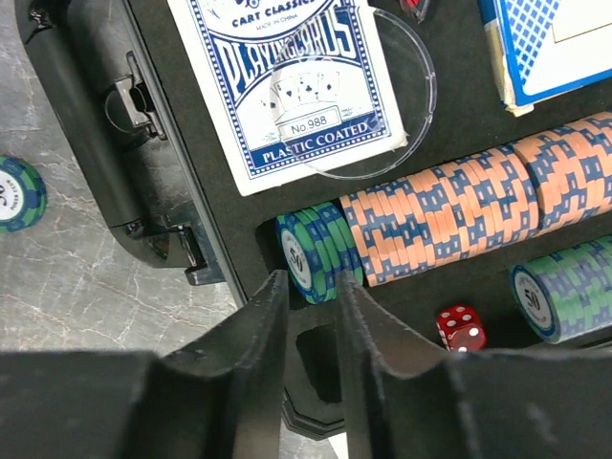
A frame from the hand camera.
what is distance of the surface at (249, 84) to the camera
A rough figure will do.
The camera is 148 millimeters from the surface at (249, 84).
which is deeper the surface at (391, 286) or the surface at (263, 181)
The surface at (391, 286) is further away.
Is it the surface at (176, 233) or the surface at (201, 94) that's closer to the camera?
Should be the surface at (201, 94).
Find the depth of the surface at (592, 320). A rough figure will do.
The depth is 162 millimeters.
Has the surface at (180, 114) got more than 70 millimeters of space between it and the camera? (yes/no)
Yes
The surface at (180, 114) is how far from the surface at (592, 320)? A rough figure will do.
About 181 millimeters.
